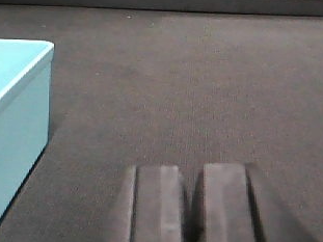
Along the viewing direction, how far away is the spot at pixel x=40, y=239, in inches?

15.4

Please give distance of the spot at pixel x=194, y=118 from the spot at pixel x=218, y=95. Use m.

0.076

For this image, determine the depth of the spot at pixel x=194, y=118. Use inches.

23.0

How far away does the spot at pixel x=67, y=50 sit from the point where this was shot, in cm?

82.0

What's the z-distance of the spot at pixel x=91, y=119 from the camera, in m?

0.582

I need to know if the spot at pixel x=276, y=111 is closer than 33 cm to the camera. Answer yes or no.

no

